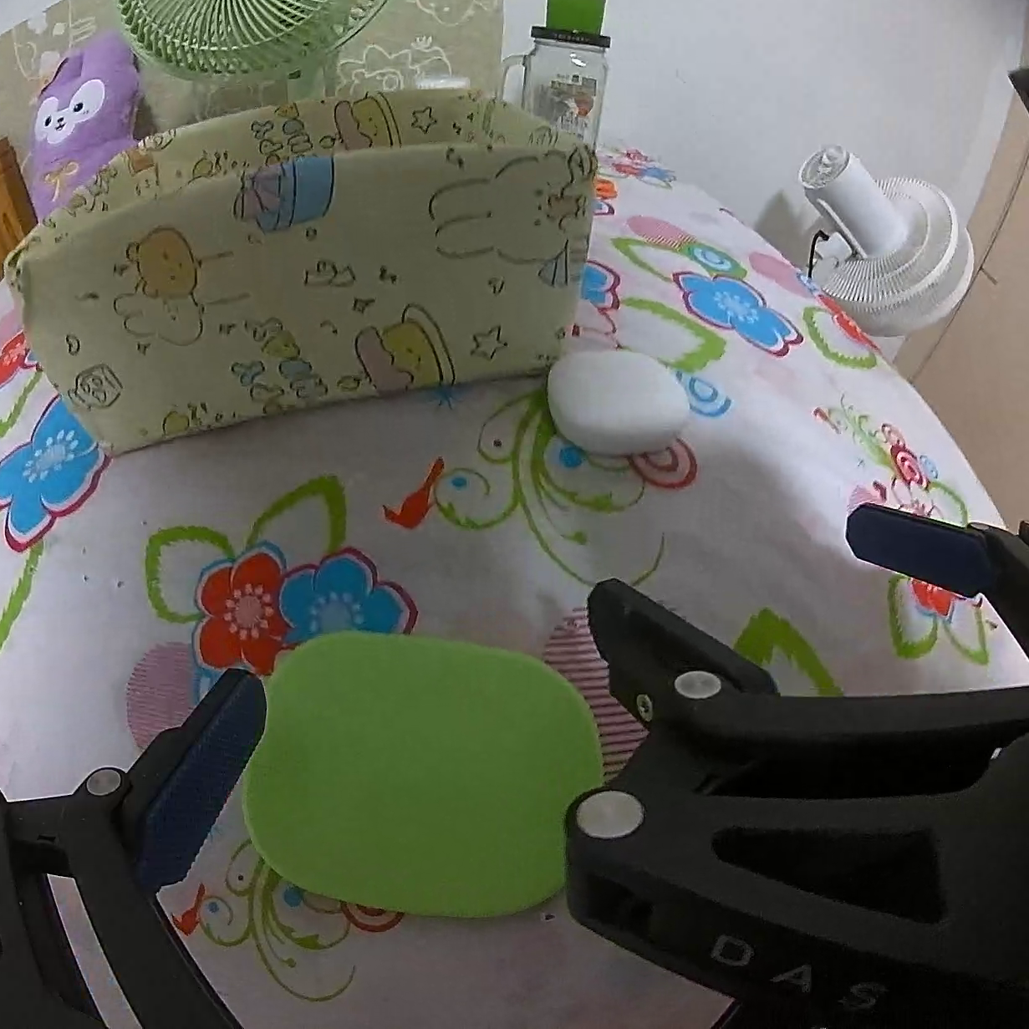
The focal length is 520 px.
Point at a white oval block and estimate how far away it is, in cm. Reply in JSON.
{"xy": [615, 400], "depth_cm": 17.5}
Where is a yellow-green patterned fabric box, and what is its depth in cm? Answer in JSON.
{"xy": [301, 276], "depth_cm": 13.5}
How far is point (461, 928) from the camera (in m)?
0.100
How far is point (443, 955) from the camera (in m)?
0.095
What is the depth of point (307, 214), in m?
0.119
